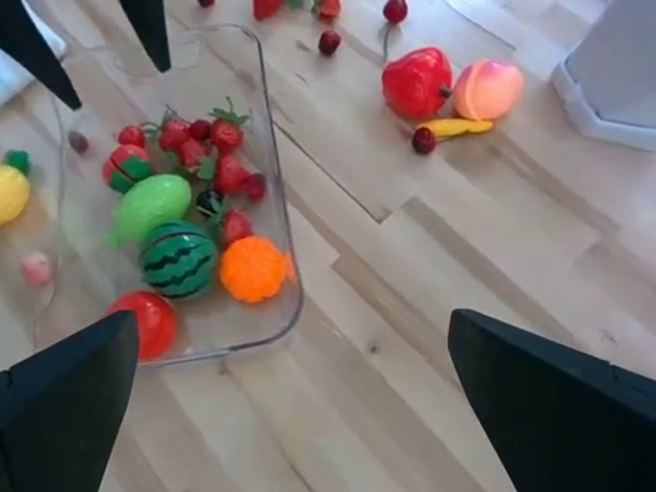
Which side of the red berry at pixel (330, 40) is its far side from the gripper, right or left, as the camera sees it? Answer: Right.
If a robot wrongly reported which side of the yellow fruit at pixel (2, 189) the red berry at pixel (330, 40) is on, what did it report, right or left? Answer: Left.
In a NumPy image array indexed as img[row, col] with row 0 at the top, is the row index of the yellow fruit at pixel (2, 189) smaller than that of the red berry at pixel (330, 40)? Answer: No.
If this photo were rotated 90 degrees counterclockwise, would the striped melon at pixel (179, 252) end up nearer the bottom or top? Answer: Bottom.
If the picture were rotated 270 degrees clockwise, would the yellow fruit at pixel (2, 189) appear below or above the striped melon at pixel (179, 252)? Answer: Below.
